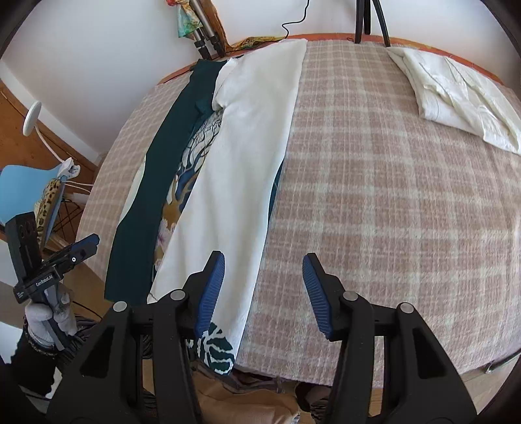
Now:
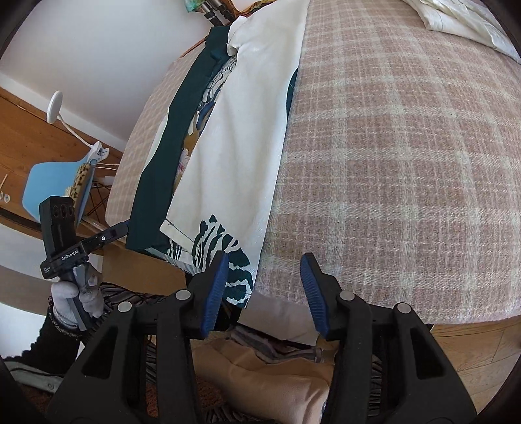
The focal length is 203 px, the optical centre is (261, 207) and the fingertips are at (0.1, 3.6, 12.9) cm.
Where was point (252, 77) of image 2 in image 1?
[237, 155]
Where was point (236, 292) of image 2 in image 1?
[222, 366]
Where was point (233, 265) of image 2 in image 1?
[219, 349]
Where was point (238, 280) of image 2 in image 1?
[223, 358]
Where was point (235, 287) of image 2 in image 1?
[221, 363]
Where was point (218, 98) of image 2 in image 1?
[200, 172]
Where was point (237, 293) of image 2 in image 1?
[222, 366]
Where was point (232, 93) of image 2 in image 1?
[215, 171]
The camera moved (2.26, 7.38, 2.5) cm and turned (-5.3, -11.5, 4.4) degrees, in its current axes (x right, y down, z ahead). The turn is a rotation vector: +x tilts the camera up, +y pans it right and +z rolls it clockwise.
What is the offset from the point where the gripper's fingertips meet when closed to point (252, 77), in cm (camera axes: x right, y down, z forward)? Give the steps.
Match in image 1: (237, 155)
Lens distortion: too large to triangulate
Depth ≈ 20.6 cm
Right of the camera ≈ -1.1 cm
Down from the camera ≈ -15.6 cm
From the fingertips = (right, down, depth) - fingertips = (-1.1, -15.6, 20.6) - (0.1, 3.6, 12.9) = (-1.2, -19.2, 7.7) cm
Is that point where the fingertips would close? no
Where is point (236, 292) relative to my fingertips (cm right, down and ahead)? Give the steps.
Match in image 1: (222, 366)
Lens distortion: too large to triangulate
Depth ≈ 13.5 cm
Right of the camera ≈ -1.8 cm
Down from the camera ≈ 6.0 cm
From the fingertips = (right, down, depth) - fingertips = (-1.8, 6.0, 13.5) - (0.1, 3.6, 12.9) = (-1.9, 2.4, 0.6) cm
Is that point where the fingertips would close? no
